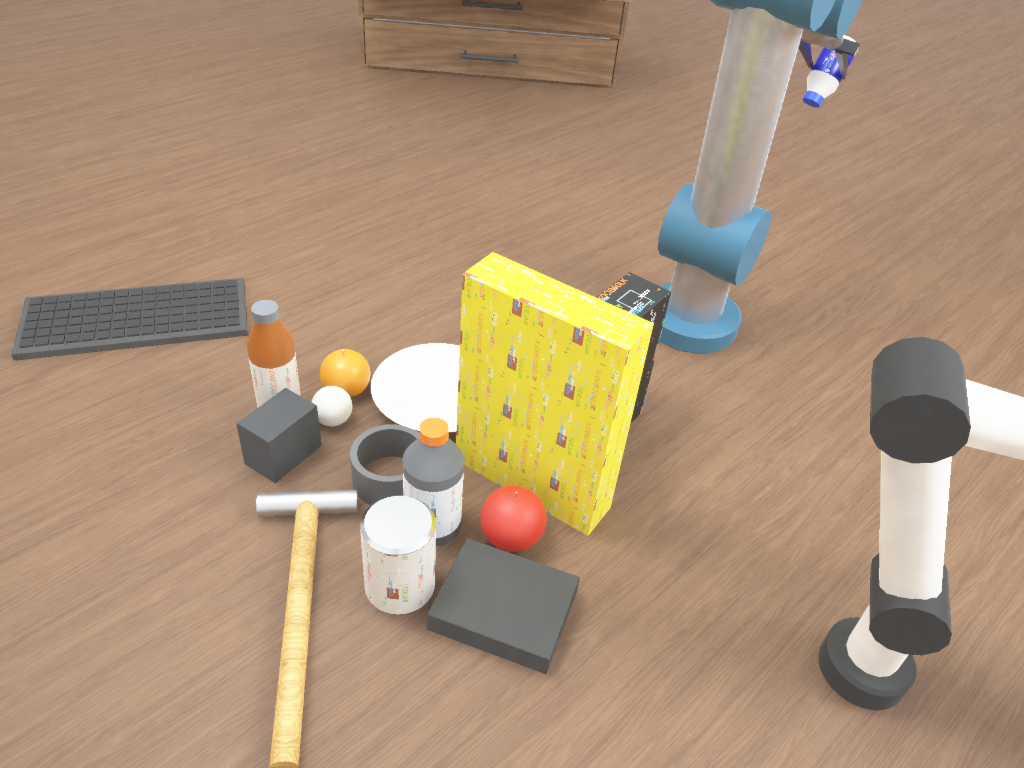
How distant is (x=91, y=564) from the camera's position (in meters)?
0.883

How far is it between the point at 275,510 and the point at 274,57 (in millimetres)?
1394

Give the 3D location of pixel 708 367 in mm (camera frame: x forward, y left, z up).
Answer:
(1207, -285, 24)

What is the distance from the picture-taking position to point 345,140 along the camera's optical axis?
1.659 m

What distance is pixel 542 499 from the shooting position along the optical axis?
3.190 feet

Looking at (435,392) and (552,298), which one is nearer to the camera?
(552,298)

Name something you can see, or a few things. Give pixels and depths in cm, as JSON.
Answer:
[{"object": "can", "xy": [398, 554], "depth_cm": 79.3}, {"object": "box", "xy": [279, 434], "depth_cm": 94.9}]

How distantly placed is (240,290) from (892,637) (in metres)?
0.967

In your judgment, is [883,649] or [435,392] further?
[435,392]

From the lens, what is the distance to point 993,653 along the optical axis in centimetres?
88.2

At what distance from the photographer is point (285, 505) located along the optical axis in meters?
0.933

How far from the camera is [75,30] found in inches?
78.08

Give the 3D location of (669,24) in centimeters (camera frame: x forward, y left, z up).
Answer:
(233.4, -44.2, 101.0)

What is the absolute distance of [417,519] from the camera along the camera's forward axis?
82.1cm

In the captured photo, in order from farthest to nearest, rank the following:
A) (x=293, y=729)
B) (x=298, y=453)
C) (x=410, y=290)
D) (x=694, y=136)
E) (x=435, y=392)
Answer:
(x=694, y=136)
(x=410, y=290)
(x=435, y=392)
(x=298, y=453)
(x=293, y=729)

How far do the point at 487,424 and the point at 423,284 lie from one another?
1.382 ft

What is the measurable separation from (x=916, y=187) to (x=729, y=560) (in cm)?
111.2

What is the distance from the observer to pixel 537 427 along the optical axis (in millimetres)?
909
